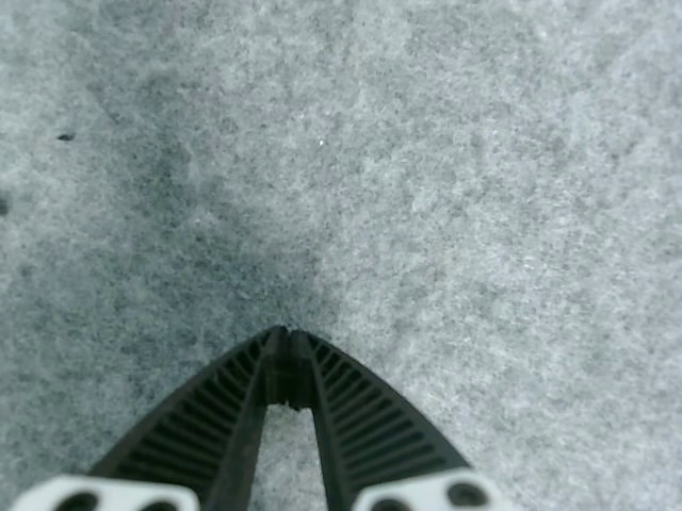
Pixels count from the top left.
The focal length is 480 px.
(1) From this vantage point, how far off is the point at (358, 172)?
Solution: It's 6 inches away.
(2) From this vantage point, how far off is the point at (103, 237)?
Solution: It's 5 inches away.
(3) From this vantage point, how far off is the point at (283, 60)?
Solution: It's 6 inches away.
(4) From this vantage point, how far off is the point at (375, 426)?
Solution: It's 4 inches away.
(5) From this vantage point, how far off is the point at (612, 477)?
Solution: It's 5 inches away.
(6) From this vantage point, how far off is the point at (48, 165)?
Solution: It's 6 inches away.
